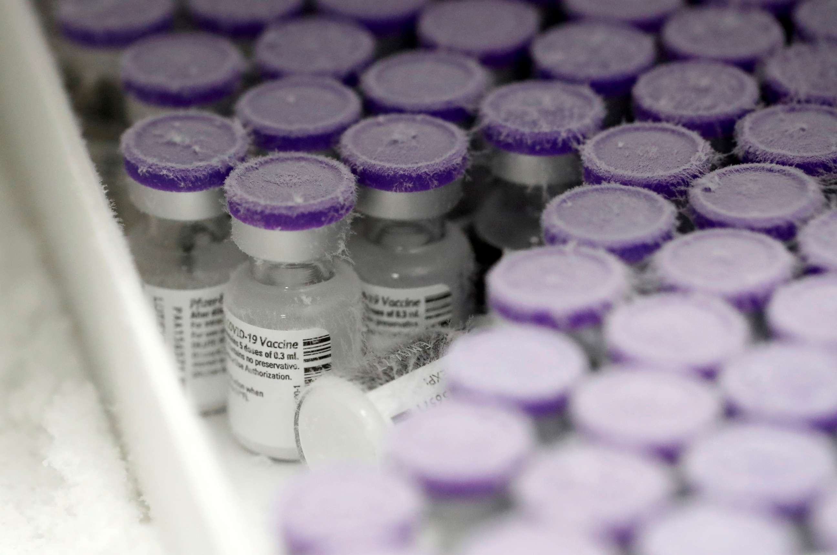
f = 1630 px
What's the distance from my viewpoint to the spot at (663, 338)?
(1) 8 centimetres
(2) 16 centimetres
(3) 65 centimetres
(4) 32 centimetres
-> (2) 16 centimetres
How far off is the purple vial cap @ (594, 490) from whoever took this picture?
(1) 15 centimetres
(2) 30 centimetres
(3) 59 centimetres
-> (1) 15 centimetres
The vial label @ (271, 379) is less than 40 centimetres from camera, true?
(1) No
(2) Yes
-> (2) Yes
